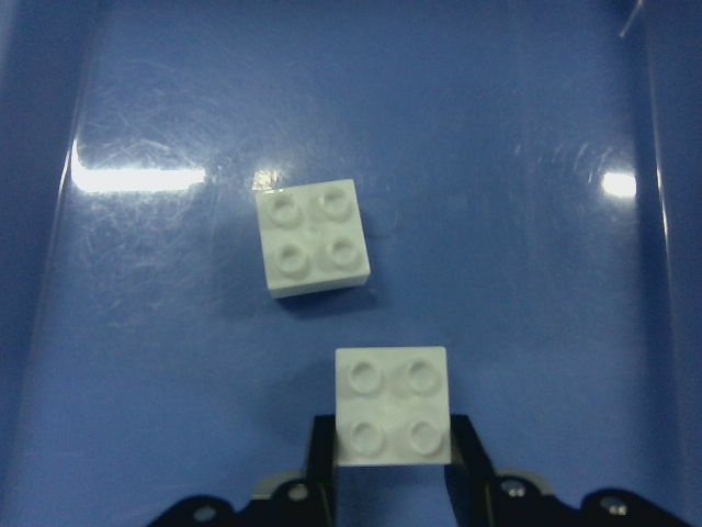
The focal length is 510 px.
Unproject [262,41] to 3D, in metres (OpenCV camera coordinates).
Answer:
(-0.036, -0.083, 0.191)

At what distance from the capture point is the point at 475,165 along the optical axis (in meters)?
0.188

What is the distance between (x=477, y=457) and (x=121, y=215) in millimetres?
136

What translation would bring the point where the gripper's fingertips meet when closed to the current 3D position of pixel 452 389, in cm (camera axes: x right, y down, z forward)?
(2.1, -1.7, 1.0)

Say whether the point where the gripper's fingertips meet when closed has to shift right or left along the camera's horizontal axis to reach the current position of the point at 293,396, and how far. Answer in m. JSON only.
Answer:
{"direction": "left", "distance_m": 0.032}

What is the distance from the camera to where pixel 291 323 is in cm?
16.9

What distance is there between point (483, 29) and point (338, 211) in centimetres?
10.4

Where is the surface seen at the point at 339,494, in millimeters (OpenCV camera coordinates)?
(-6, 74, 159)

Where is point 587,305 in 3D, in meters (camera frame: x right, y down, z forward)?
(0.081, 0.016, 0.180)

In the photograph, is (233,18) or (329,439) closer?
(329,439)

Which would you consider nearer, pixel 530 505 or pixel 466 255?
pixel 530 505

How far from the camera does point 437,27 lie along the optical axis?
199 millimetres

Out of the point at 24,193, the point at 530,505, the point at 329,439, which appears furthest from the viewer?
the point at 24,193

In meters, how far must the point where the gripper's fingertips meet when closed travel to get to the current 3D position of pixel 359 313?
0.045

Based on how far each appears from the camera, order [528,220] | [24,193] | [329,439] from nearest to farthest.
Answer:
[329,439] → [24,193] → [528,220]

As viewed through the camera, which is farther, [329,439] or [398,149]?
[398,149]

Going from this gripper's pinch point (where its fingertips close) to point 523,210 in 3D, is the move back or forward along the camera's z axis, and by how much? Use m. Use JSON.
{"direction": "forward", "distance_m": 0.026}

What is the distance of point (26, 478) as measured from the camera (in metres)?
0.152

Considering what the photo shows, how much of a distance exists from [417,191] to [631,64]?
106 mm

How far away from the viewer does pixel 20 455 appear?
0.153 m

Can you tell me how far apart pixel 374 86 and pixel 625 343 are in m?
0.130

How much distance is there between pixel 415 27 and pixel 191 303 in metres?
0.134

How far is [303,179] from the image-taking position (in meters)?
0.181

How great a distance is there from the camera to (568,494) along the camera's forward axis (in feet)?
0.542

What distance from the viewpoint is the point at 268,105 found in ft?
0.610

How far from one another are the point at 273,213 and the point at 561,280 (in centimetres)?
10.4

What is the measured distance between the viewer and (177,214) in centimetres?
17.4
